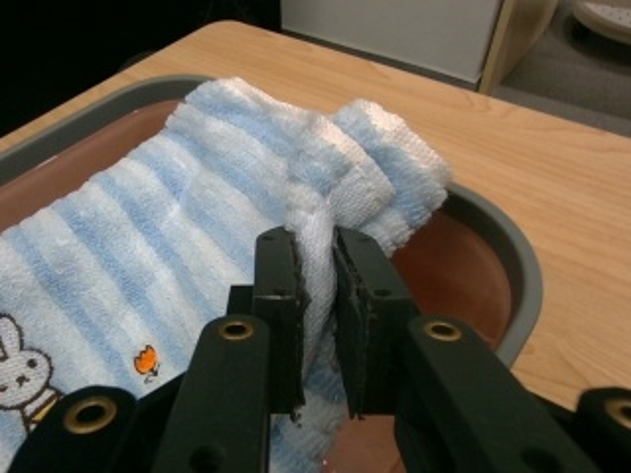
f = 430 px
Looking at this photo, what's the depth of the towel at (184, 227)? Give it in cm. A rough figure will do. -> 15 centimetres
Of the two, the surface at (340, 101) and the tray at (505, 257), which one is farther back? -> the surface at (340, 101)
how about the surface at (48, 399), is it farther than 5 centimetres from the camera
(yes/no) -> yes
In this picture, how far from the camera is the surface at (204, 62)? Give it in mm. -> 393 millimetres
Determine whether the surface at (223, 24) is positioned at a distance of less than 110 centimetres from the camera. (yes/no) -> yes
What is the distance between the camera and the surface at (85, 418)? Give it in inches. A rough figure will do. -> 2 inches
